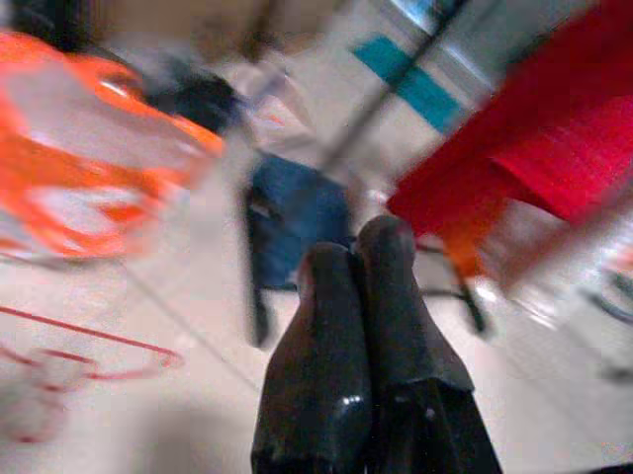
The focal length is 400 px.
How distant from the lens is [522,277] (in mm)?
680

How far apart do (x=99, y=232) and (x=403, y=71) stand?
0.470 m

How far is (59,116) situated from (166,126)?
13.0 cm

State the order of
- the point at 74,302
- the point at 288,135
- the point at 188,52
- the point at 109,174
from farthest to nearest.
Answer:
the point at 288,135, the point at 188,52, the point at 74,302, the point at 109,174

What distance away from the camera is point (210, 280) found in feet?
2.583

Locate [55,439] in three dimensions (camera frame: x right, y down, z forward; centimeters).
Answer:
(-37.8, 29.2, 56.8)

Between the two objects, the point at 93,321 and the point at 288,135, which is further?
the point at 288,135

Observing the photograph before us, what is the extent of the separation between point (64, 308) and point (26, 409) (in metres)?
0.152

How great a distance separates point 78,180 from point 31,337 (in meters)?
0.293

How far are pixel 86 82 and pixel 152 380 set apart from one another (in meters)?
0.465

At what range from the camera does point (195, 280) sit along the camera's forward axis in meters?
0.774

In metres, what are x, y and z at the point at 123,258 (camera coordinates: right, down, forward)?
(-0.365, 0.041, 0.737)

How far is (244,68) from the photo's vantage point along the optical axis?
104.2cm

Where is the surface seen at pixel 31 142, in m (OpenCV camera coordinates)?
(-0.345, -0.112, 0.474)

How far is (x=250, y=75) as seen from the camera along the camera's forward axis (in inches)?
39.95

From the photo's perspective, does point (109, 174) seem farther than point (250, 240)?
No

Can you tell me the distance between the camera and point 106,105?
51.7 centimetres

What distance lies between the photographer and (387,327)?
6.6cm

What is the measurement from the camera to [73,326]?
2.102 ft

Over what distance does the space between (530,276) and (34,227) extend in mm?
755

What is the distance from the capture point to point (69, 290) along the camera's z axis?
664mm

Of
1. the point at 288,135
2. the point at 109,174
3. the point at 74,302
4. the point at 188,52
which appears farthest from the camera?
the point at 288,135

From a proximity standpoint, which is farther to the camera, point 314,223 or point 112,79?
point 314,223
